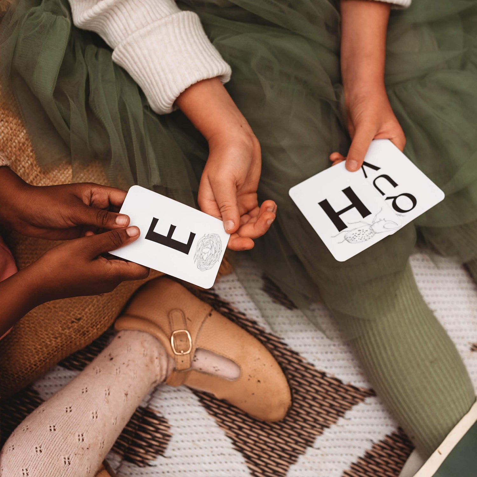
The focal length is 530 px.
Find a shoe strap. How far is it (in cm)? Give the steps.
Location: (184, 337)
Edge pixels: (183, 311), (183, 370)
Size in pixels = 370 - 311 = 59 px
Actual size ≈ 5.7 cm
Depth = focal length * actual size / size in pixels = 530 * 5.7 / 59 = 51.2 cm
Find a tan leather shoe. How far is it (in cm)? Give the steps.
Location: (214, 337)
Edge pixels: (136, 294), (287, 409)
Size in pixels = sqrt((287 - 136)^2 + (409 - 294)^2) = 190 px
Actual size ≈ 18.7 cm
Depth = focal length * actual size / size in pixels = 530 * 18.7 / 190 = 52.2 cm
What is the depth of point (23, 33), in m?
0.40
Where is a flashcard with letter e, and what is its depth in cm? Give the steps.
Location: (173, 238)
Edge pixels: (123, 204), (218, 266)
Size in pixels = sqrt((218 - 123)^2 + (266 - 204)^2) = 113 px
Actual size ≈ 8.7 cm
Depth = focal length * actual size / size in pixels = 530 * 8.7 / 113 = 40.8 cm
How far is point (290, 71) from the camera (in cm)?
44.9
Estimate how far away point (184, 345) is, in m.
0.51
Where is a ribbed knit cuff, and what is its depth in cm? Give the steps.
Location: (170, 59)
Edge pixels: (119, 65), (217, 51)
Size in pixels = sqrt((217 - 119)^2 + (65 - 51)^2) = 99 px
Actual size ≈ 8.0 cm
Depth = focal length * actual size / size in pixels = 530 * 8.0 / 99 = 42.8 cm
